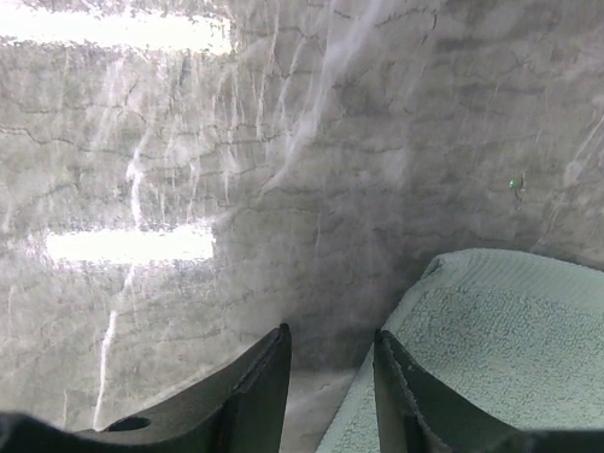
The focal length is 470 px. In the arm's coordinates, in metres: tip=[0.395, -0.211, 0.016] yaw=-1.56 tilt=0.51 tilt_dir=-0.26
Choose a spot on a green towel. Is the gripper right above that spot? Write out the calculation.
Green towel: at (550, 342)
Where the gripper would land: (329, 331)
Offset right in the picture ≈ 0.078 m
Offset up in the picture ≈ -0.009 m
Picture right, in the arm's axes = (cos(yaw), sin(yaw)) = (cos(-1.56), sin(-1.56)) = (0.011, -1.000)
Picture up, in the arm's axes = (-sin(yaw), cos(yaw)) = (1.000, 0.011)
Move = offset right · picture right + offset up · picture up = 0.078 · (0.011, -1.000) + (-0.009) · (1.000, 0.011) = (-0.008, -0.078) m
Goal = tip + move = (0.395, -0.211) + (-0.008, -0.078) = (0.387, -0.289) m
Distance to move = √((-0.008)² + (-0.078)²) = 0.078 m
Lined up (within 0.02 m)? 0.078 ≥ 0.02, so no
